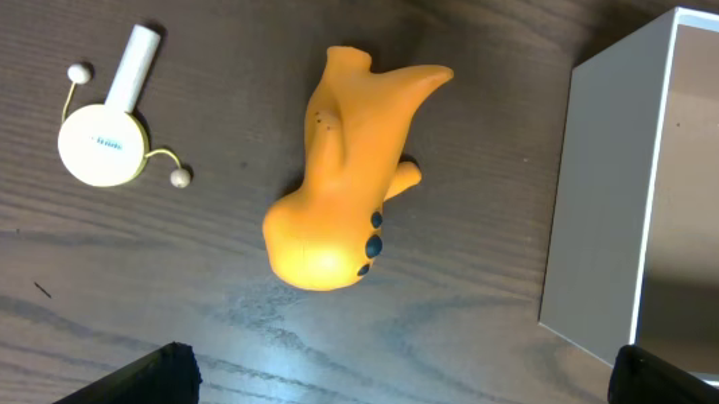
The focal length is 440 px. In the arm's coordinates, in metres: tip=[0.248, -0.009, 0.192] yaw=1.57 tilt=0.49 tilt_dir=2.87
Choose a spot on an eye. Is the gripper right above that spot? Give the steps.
Eye: at (374, 244)
Spot straight below the gripper: (357, 277)
Gap right in the picture: about 0.010 m
Gap up in the picture: about 0.018 m
Picture right, in the arm's axes = (cos(yaw), sin(yaw)) = (cos(1.57), sin(1.57)) = (0.001, 1.000)
Picture up, in the arm's axes = (-sin(yaw), cos(yaw)) = (-1.000, 0.001)
Move = gap right * picture right + gap up * picture up = 0.010 * (0.001, 1.000) + 0.018 * (-1.000, 0.001) = (-0.018, 0.010) m
Goal = tip + move = (0.248, -0.009) + (-0.018, 0.010) = (0.230, 0.001) m
Length of the move = sqrt((-0.018)^2 + 0.010^2) = 0.021 m
Lined up (within 0.02 m)? 0.021 >= 0.02, so no
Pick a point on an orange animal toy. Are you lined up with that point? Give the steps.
Orange animal toy: at (323, 220)
Spot straight below the gripper: (357, 277)
Gap right in the picture: about -0.018 m
Gap up in the picture: about 0.031 m
Picture right, in the arm's axes = (cos(yaw), sin(yaw)) = (cos(1.57), sin(1.57)) = (0.001, 1.000)
Picture up, in the arm's axes = (-sin(yaw), cos(yaw)) = (-1.000, 0.001)
Move = gap right * picture right + gap up * picture up = -0.018 * (0.001, 1.000) + 0.031 * (-1.000, 0.001) = (-0.031, -0.018) m
Goal = tip + move = (0.248, -0.009) + (-0.031, -0.018) = (0.217, -0.027) m
Length of the move = sqrt((-0.031)^2 + (-0.018)^2) = 0.036 m
Lined up (within 0.02 m)? 0.036 >= 0.02, so no
